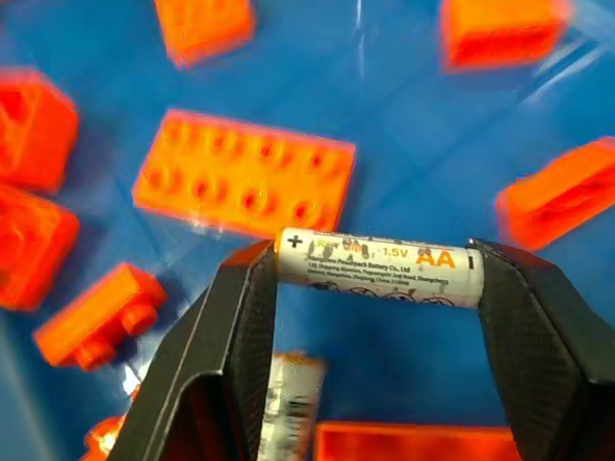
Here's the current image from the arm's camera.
Give me the direct distance from the surface at (484, 7) to the surface at (58, 176). Roughly is fine.
Answer:
roughly 156 millimetres
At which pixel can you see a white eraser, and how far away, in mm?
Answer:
This image doesn't seem to have a white eraser in it.
Tell me the distance from the camera to the surface at (372, 397). Roughly is fine.
Answer:
107 millimetres, roughly.
Give a pixel on a silver AA battery, and its distance along the optical axis in mm.
Answer:
(379, 267), 96 millimetres
